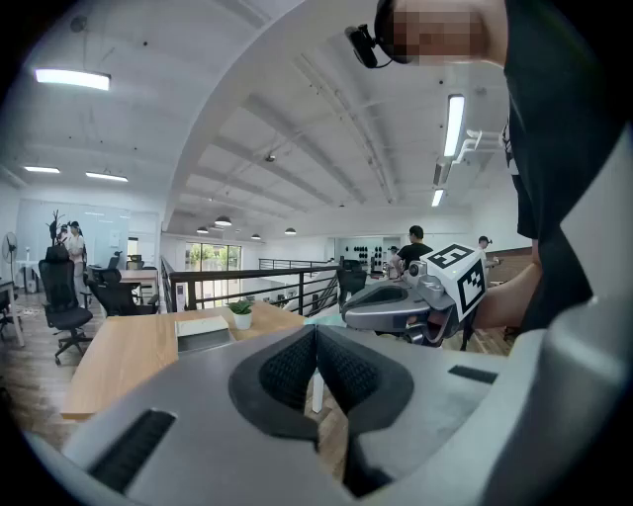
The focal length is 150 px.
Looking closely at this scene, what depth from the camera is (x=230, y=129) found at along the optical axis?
2.42 m

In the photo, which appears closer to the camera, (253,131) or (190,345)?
(190,345)

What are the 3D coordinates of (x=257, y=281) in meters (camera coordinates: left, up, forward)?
(2.960, -1.431, 7.168)

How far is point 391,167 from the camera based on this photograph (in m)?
3.45

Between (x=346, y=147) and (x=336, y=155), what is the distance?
1.341 feet

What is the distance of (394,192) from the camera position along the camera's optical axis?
4.59 metres

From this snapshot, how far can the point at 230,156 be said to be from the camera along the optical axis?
3281 millimetres

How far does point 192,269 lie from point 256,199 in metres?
4.67

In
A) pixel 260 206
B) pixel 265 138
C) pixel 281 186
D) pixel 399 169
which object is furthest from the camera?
pixel 260 206

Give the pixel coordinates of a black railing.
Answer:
(247,282)

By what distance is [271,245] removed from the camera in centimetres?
742.1

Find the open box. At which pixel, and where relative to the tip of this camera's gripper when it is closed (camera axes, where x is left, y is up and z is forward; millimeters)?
(204, 334), offset (527, -326, 435)

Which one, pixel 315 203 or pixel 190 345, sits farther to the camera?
pixel 315 203

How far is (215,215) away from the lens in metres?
6.69

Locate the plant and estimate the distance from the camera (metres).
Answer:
(240, 309), 0.775 metres

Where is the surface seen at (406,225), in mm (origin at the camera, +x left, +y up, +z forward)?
(-3510, 1064, 5313)

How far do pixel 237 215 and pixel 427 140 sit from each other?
25.987ft

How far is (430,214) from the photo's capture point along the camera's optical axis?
4.80 meters

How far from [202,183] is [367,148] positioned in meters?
5.24

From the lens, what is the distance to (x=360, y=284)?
226.9 cm
